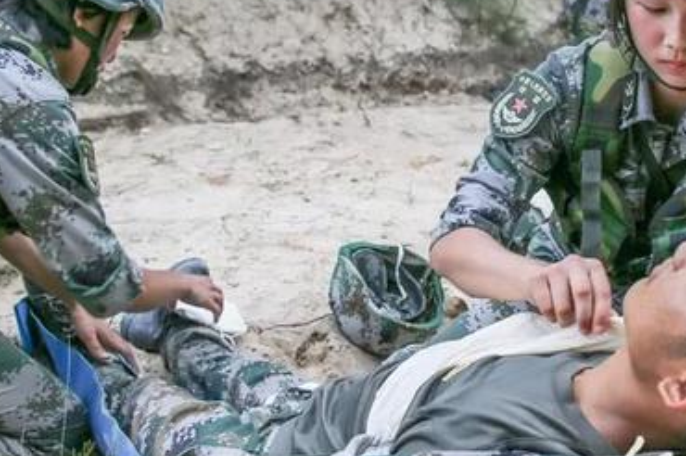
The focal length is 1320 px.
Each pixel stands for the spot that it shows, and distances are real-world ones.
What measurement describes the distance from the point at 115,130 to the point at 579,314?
4651mm

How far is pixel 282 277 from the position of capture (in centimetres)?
434

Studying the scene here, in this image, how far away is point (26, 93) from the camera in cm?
283

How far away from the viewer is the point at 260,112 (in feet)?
23.2

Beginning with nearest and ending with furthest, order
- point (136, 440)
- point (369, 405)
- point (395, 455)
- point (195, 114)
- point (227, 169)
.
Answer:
point (395, 455), point (369, 405), point (136, 440), point (227, 169), point (195, 114)

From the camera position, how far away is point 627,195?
2.90 metres

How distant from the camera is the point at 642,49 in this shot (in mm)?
2618

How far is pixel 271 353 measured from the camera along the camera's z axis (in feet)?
12.6

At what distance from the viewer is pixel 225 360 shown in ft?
11.3

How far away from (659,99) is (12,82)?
139 centimetres

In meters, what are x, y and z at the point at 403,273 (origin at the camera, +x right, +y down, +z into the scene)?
(0.18, 0.13, 3.89)

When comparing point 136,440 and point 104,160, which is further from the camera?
point 104,160

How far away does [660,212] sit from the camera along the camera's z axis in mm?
2876

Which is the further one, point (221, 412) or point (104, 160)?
point (104, 160)

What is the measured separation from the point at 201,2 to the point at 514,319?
5.16m

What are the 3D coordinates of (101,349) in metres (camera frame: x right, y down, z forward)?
(-0.62, 0.31, 3.43)

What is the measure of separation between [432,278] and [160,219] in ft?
4.76

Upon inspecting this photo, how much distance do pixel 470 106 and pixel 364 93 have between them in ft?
2.05

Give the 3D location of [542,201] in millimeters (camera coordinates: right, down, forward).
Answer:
(724, -97, 4757)

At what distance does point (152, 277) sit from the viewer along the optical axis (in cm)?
320

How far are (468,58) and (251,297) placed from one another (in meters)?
4.05

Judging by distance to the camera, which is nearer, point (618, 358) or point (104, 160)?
point (618, 358)

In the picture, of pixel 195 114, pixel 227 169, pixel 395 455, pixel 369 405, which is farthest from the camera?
pixel 195 114
